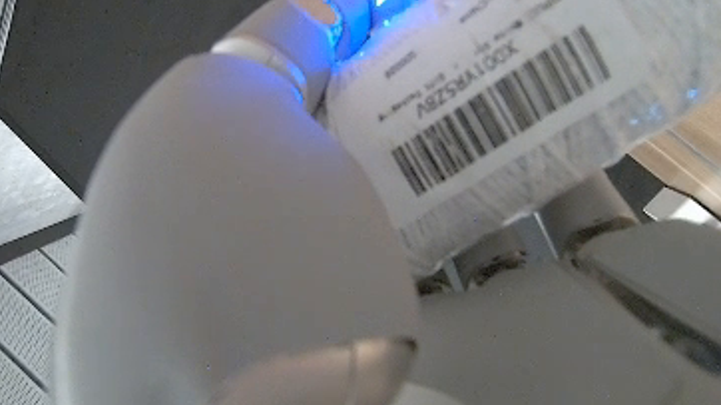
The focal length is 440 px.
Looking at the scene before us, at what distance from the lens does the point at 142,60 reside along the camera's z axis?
0.937 meters

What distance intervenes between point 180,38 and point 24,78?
20.10 inches

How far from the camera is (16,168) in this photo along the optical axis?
4.662ft

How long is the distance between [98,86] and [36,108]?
9.15 inches

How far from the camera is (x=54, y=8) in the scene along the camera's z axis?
3.169ft

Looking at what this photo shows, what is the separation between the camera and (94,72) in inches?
38.63

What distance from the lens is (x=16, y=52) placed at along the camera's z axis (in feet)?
3.383

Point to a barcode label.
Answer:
(496, 100)

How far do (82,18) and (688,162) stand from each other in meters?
1.146

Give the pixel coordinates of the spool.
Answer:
(606,20)

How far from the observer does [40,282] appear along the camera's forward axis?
5.325 ft

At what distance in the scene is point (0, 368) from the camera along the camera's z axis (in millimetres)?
1326

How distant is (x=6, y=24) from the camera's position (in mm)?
1018

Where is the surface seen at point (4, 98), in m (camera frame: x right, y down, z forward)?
(-0.968, -0.258, 1.082)

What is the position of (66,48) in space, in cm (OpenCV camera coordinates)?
(-71.9, -34.4, 98.5)
